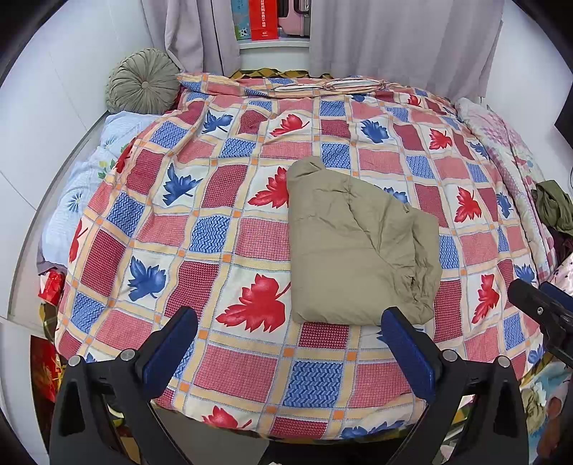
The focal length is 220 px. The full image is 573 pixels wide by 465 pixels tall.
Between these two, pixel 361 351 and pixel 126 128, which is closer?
pixel 361 351

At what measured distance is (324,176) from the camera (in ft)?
1.425

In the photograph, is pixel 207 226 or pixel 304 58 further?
pixel 304 58

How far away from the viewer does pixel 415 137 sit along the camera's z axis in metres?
0.652

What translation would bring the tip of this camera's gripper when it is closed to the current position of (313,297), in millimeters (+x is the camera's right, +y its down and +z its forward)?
(41, 51, 223)

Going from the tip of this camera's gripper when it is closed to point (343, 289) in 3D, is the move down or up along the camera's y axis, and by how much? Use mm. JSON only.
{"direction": "down", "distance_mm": 37}

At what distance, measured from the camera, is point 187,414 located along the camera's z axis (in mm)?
311

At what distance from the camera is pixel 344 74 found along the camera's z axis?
2.652ft

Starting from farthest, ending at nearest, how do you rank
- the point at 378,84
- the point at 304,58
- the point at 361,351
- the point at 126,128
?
the point at 304,58 → the point at 378,84 → the point at 126,128 → the point at 361,351

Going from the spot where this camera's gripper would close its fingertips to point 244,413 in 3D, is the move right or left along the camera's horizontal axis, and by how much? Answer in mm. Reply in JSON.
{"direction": "left", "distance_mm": 81}

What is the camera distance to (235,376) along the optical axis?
1.178ft

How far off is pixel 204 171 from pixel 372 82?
813mm

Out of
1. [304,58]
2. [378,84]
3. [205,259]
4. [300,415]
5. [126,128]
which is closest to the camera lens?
[300,415]

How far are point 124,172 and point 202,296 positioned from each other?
0.450 meters

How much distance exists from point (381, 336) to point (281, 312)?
21.2 cm

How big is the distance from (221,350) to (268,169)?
46.3 centimetres

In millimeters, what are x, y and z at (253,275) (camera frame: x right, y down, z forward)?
(-74, 64, 460)

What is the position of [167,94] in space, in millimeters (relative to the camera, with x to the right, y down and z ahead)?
(-530, -655, 693)

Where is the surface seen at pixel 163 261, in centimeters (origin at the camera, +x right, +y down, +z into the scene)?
(-30.0, 4.0, 47.2)

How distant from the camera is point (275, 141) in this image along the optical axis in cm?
62.0

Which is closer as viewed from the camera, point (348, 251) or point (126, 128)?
point (348, 251)

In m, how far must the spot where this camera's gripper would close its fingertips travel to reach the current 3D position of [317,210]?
0.296

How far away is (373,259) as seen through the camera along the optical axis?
1.183 ft

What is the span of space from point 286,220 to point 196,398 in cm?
44.3

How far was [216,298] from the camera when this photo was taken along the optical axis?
1.402ft

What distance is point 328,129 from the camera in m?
0.620

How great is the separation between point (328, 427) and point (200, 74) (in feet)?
3.936
